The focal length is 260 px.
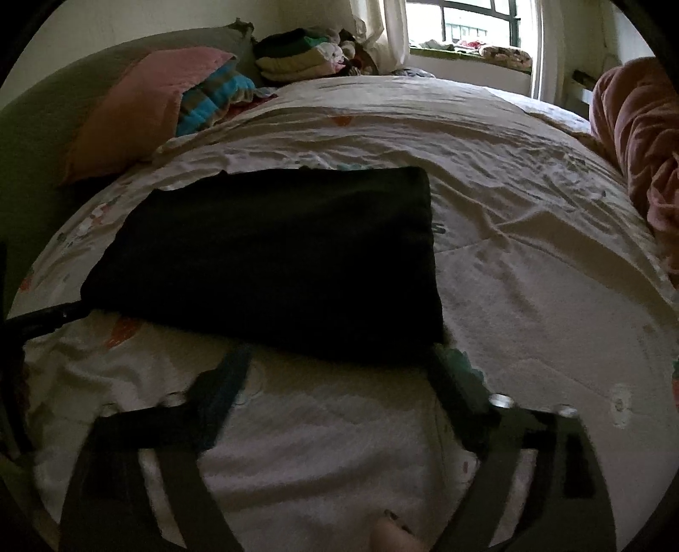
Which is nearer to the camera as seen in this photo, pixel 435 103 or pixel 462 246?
pixel 462 246

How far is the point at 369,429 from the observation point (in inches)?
4.72

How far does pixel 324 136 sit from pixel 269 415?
431 mm

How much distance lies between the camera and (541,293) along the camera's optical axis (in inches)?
6.29

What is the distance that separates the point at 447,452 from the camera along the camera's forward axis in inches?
4.02

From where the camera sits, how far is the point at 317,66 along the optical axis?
47.08 inches

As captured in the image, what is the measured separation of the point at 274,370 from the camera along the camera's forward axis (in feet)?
0.502

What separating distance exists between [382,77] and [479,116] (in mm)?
882

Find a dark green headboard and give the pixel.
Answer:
(38, 127)

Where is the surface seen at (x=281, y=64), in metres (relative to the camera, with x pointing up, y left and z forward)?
(1.351, 0.351, 1.194)

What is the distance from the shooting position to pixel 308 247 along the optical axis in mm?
204

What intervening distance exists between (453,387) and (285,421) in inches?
3.73

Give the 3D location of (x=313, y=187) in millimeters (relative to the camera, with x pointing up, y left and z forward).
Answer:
(106, 27, 284)

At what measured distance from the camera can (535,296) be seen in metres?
0.159

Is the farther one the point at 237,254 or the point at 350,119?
the point at 350,119

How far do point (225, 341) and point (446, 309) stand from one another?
15.6 cm

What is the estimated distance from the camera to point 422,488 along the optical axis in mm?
92

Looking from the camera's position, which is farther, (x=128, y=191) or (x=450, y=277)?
(x=128, y=191)
